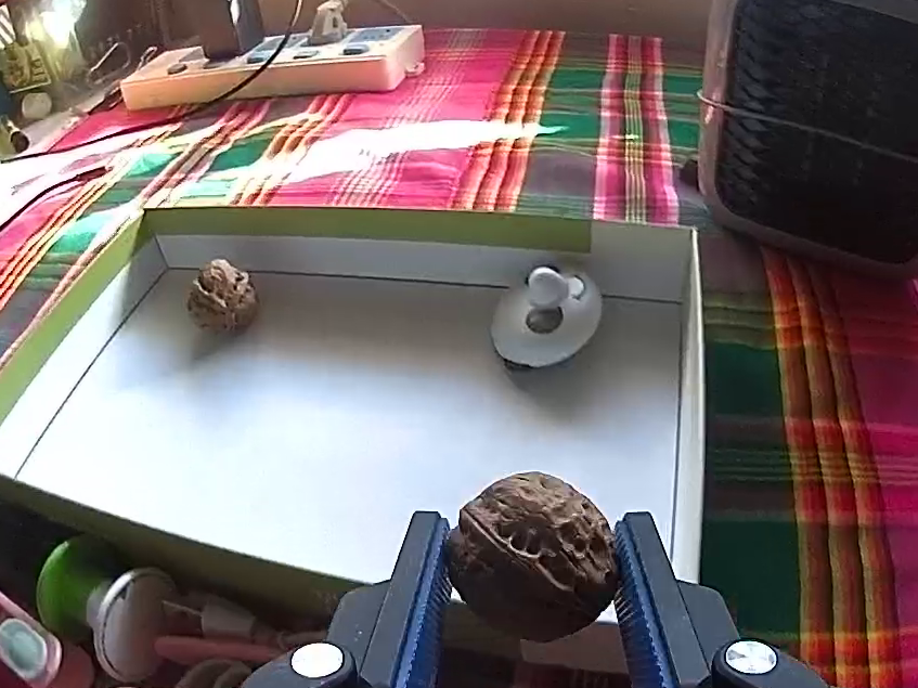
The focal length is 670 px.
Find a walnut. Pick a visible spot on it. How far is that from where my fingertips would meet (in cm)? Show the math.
Where the fingertips would meet: pixel (529, 548), depth ≈ 12.9 cm
Walnut: pixel (533, 567), depth ≈ 10.2 cm
Ahead = object depth - fingertip depth = 10.2 - 12.9 = -2.7 cm
Right of the fingertips ≈ 0.0 cm
Down from the fingertips ≈ -0.4 cm
Straight-line distance = √(ahead² + right² + down²) = √((-2.7)² + 0.0² + (-0.4)²) = 2.7 cm
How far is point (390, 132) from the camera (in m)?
0.365
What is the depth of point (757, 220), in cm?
26.2
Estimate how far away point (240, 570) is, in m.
0.147
